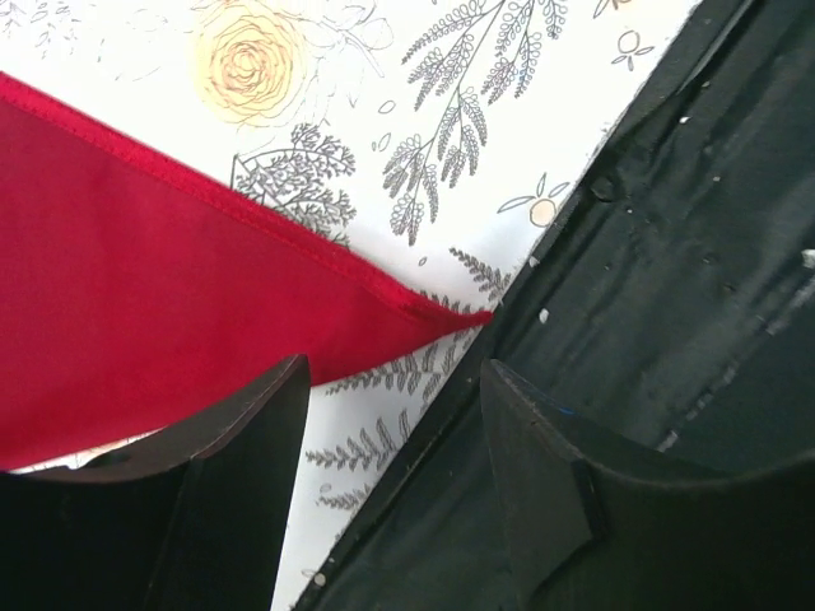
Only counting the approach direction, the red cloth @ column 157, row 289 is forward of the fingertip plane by 0.04 m.
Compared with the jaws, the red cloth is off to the left.
